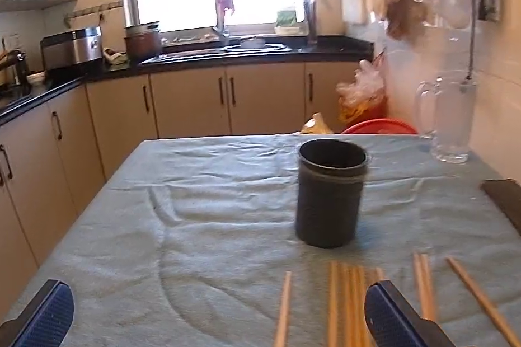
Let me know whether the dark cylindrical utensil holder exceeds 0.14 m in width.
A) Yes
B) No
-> B) No
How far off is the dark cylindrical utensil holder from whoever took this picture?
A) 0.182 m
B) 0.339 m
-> B) 0.339 m
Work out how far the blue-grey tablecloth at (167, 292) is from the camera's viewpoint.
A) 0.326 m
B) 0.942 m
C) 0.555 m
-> A) 0.326 m
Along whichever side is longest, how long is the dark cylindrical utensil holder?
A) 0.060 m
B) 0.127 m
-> B) 0.127 m
